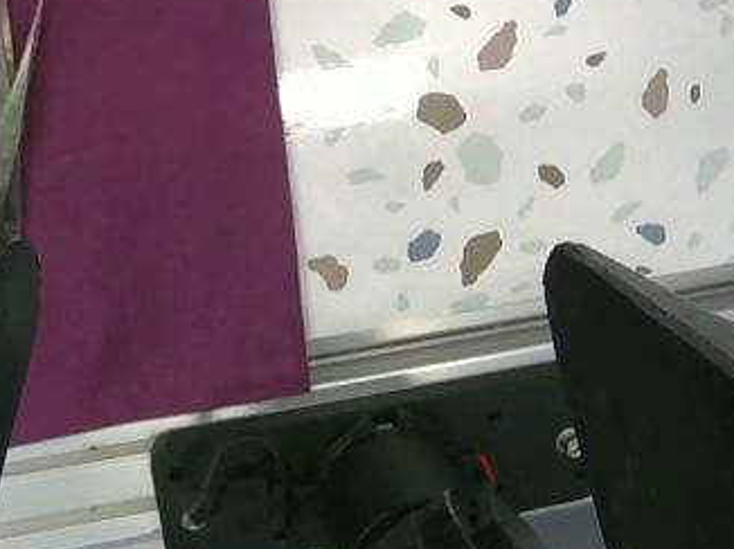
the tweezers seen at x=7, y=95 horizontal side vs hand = left
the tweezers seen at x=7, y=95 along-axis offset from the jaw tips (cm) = 13.8
